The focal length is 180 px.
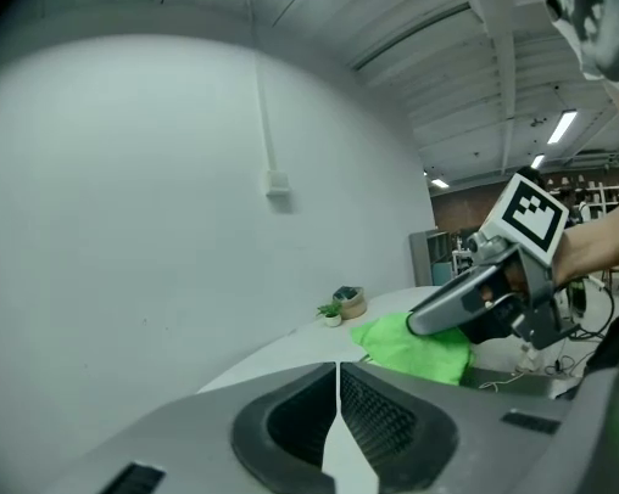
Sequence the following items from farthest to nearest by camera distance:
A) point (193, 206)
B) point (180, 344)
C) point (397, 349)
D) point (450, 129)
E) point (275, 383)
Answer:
point (450, 129)
point (193, 206)
point (180, 344)
point (397, 349)
point (275, 383)

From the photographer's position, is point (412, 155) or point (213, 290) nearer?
point (213, 290)

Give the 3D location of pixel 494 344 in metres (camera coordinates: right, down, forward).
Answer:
(1.916, 0.993, 1.185)

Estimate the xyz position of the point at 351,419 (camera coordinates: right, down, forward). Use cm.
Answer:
(2.0, 9.4, 7.4)

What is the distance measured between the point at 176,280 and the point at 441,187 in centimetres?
645.3

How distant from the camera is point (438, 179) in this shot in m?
4.423

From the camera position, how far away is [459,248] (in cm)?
319.6

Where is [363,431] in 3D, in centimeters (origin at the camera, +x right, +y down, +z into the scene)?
(2.4, 9.1, 6.2)

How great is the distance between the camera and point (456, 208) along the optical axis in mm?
4648

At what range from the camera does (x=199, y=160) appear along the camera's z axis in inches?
23.25

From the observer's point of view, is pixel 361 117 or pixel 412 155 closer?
pixel 361 117

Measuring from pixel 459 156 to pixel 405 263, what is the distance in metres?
4.017

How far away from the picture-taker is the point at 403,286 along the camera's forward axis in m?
1.265

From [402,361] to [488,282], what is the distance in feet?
0.370

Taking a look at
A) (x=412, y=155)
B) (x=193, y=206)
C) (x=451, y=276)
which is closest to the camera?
(x=193, y=206)

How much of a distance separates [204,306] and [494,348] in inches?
95.58

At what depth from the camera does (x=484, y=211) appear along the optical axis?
4.022m

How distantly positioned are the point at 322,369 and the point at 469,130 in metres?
4.051

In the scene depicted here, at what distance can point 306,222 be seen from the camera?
818 millimetres

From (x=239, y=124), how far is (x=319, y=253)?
2.146 feet

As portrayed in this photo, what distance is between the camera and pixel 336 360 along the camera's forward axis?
437 mm

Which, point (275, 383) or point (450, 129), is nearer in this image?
point (275, 383)

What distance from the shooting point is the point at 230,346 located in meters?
0.551
